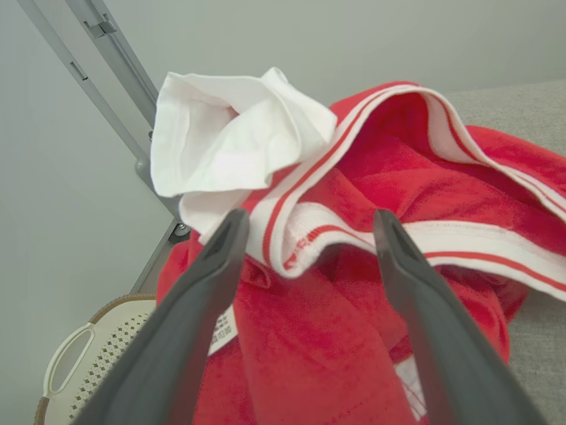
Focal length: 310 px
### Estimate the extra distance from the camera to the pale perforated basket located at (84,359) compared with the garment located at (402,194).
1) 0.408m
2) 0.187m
1

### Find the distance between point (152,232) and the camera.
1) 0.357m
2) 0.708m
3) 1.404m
2

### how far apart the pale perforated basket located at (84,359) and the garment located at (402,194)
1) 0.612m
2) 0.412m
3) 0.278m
1

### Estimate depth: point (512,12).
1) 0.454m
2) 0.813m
1

